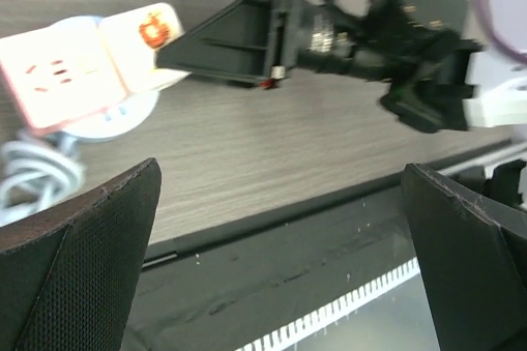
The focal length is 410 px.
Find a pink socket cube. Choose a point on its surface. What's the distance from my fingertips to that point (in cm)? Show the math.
Where the fingertips would meet: at (284, 168), depth ≈ 14.9 cm
Pink socket cube: at (61, 79), depth ≈ 25.7 cm
Ahead = object depth − fingertip depth = 25.7 − 14.9 = 10.8 cm
Right of the fingertips ≈ -14.4 cm
Down from the fingertips ≈ -4.3 cm
Straight-line distance = √(ahead² + right² + down²) = √(10.8² + (-14.4)² + (-4.3)²) = 18.5 cm
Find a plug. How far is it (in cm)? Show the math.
Position in the image: (135, 33)
Edges: (135, 9), (157, 90)
Size in the image = √((157 − 135)² + (90 − 9)²) = 84 px
True size ≈ 5.9 cm
Distance = focal length × true size / size in the image = 410 × 5.9 / 84 = 28.8 cm
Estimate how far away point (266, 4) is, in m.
0.302
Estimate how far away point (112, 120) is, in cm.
31.2
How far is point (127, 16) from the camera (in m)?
0.284
